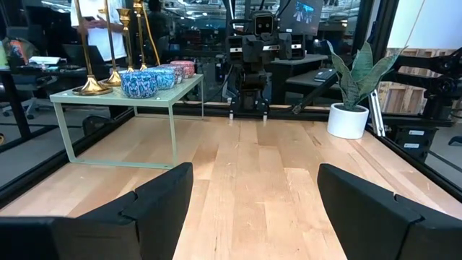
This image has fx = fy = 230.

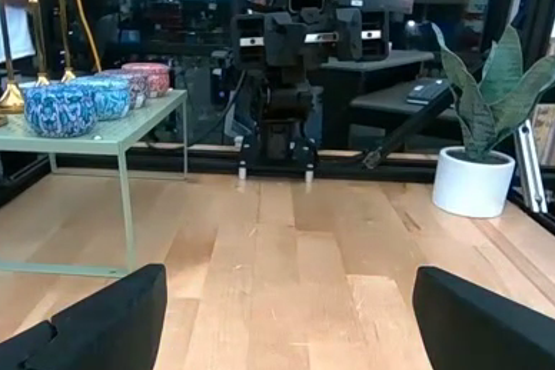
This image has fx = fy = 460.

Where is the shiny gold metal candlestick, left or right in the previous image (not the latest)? Left.
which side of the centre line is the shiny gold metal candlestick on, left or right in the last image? Left.
